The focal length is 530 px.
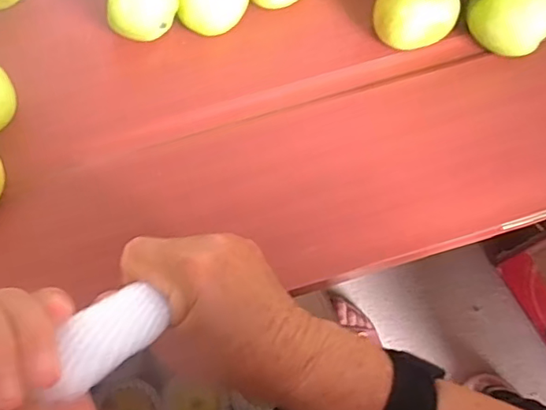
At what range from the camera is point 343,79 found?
0.51 m

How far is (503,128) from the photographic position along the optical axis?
549mm

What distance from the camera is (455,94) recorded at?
0.53m

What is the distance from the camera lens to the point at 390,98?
52.3 cm

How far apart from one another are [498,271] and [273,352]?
0.68 m

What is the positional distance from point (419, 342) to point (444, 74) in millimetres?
428

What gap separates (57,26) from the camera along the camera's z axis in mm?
452

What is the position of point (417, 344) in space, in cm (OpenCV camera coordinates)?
(18.3, 18.7, 81.5)

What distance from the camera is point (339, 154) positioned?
53.7 cm

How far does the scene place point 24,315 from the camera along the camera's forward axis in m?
0.20

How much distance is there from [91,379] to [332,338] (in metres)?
0.13

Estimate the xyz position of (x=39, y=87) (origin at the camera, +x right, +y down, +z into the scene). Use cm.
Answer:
(-20.3, -10.2, 42.2)

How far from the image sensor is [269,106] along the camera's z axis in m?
0.50

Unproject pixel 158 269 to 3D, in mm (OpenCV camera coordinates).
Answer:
(-60, 33, 266)

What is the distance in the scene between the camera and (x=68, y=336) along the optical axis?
0.21 meters
